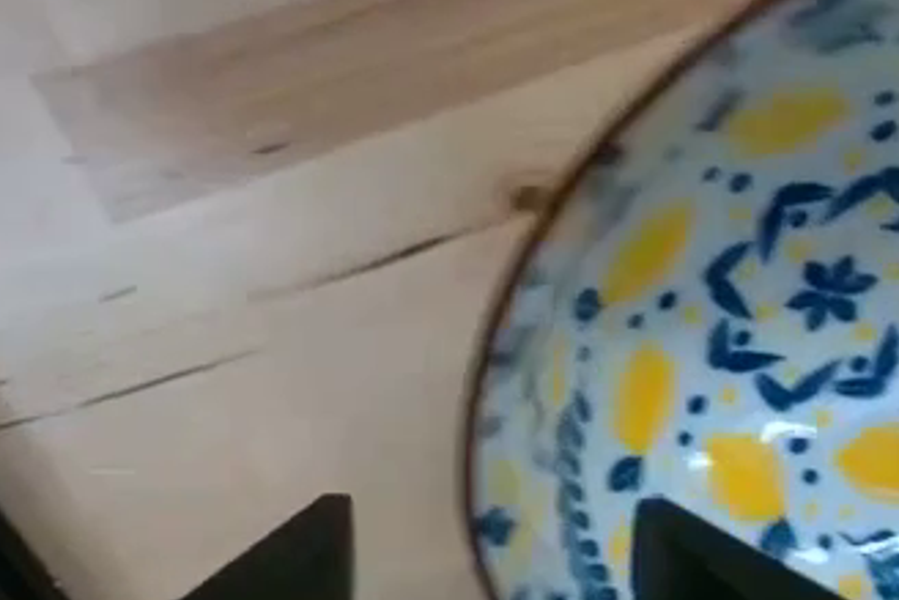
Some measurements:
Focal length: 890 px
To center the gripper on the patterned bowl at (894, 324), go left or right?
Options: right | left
right
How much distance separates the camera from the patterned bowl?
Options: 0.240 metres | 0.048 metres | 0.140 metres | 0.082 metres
0.140 metres
